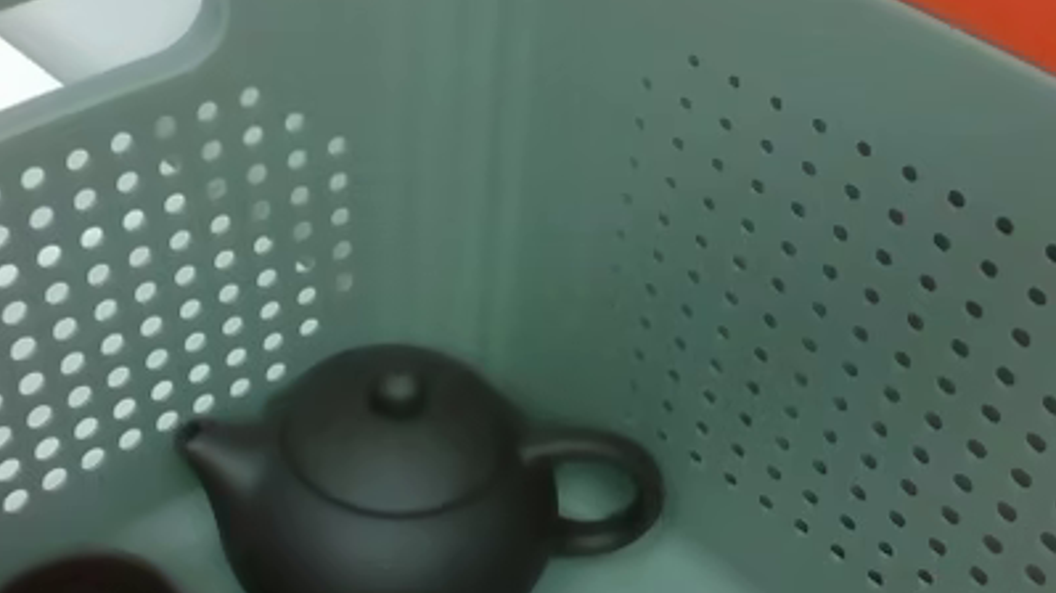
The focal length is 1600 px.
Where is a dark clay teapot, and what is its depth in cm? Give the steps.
Location: (385, 509)
Edge pixels: (236, 575), (550, 429)
Apparent size = sqrt((550 - 236)^2 + (575 - 429)^2) = 346 px
Real size ≈ 8.6 cm
Depth = focal length * real size / apparent size = 1600 * 8.6 / 346 = 39.8 cm
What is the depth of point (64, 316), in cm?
35.3
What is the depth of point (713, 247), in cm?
36.2
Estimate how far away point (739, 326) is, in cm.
36.8
